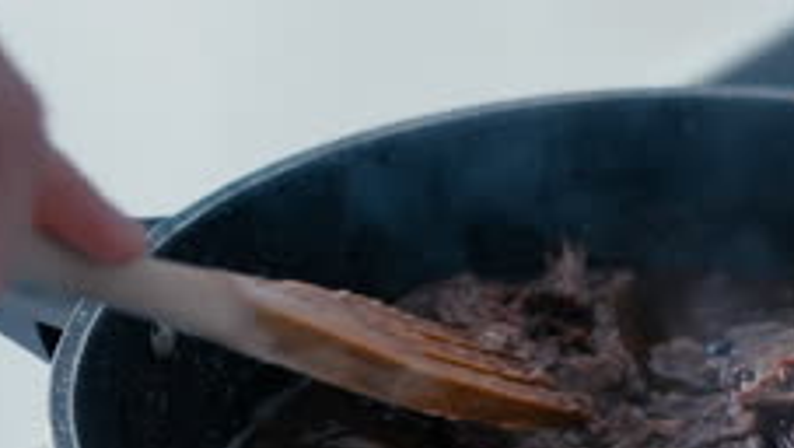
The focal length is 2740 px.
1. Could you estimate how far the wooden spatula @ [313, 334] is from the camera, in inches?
Around 21.7in.
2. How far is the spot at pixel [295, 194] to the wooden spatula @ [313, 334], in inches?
Straight line: 3.5in.
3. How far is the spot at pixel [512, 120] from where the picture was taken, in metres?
That's 0.659m.
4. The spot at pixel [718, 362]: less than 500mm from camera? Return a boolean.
False
